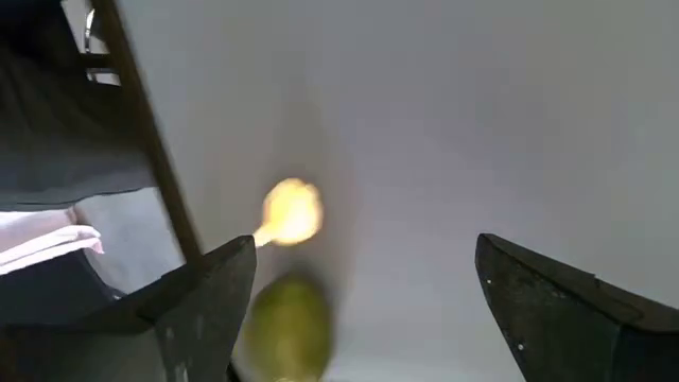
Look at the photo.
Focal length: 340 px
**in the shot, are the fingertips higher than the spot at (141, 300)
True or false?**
True

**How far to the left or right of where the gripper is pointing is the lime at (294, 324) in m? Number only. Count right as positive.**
-0.039

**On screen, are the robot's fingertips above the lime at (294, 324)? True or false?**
True

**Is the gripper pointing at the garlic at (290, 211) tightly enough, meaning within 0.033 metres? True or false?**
False

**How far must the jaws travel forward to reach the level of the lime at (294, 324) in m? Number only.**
0.074

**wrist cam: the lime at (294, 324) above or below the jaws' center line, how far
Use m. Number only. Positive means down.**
+0.096

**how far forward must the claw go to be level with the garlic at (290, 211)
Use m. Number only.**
0.093

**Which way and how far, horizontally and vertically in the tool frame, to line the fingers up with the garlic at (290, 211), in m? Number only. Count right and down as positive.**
[-0.041, +0.028]

